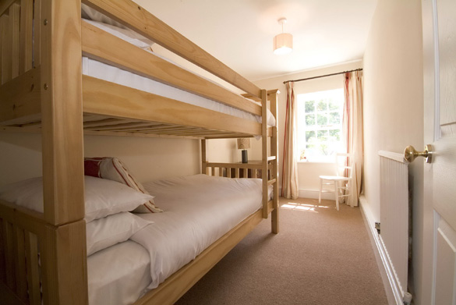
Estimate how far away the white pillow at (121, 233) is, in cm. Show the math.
Endpoints: (86, 248), (152, 222)
True size: about 26.8 cm
Size in pixels = sqrt((152 - 86)^2 + (248 - 222)^2) = 71 px
Focal length: about 200 px
Depth = focal length * true size / size in pixels = 200 * 26.8 / 71 = 75.5 cm
